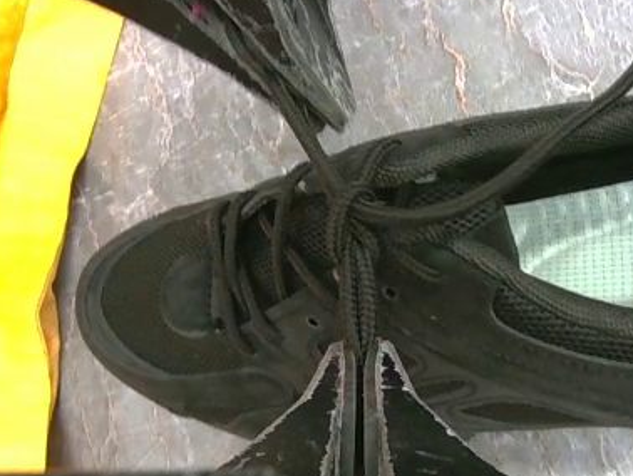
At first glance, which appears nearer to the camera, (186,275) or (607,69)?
(186,275)

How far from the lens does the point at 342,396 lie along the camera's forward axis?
0.356 feet

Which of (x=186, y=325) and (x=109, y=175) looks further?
(x=109, y=175)

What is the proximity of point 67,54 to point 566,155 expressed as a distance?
286 millimetres

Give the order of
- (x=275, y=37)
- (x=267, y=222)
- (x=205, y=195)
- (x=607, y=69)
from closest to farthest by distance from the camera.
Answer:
(x=275, y=37) → (x=267, y=222) → (x=607, y=69) → (x=205, y=195)

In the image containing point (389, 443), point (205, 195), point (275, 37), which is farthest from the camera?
point (205, 195)

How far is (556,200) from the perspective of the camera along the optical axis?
0.675 feet

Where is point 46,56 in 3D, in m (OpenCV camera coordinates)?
(-0.141, -0.095, 0.362)

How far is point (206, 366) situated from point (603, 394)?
5.05 inches

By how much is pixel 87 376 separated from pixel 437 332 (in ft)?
0.72

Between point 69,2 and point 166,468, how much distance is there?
0.813 ft

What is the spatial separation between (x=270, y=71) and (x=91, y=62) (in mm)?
244

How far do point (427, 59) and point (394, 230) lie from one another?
0.530ft

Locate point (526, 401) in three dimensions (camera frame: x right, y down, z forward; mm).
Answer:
(57, 44, 171)

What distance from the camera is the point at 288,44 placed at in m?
0.15

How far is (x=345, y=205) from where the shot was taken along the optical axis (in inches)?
5.76

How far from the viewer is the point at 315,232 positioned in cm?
18.0

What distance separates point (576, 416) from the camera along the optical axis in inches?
6.78

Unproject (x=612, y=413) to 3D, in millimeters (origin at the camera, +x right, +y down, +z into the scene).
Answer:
(78, 46, 165)

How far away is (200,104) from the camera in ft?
1.11

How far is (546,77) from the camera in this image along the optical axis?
0.26 meters

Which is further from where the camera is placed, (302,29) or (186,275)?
(186,275)

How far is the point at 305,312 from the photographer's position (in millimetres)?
187
